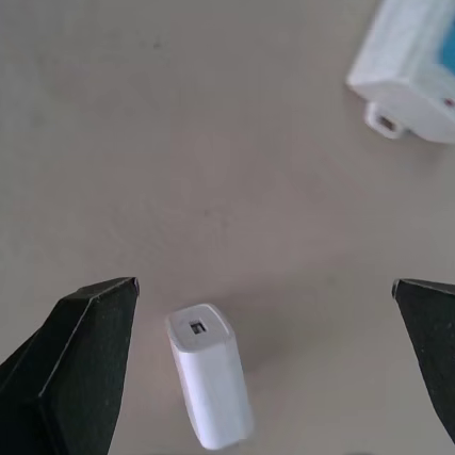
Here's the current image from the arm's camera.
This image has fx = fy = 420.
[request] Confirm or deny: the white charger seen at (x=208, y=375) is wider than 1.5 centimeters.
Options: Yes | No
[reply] Yes
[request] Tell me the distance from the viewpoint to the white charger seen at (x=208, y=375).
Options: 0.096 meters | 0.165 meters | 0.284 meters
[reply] 0.165 meters
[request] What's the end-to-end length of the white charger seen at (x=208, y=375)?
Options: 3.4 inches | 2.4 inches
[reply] 2.4 inches
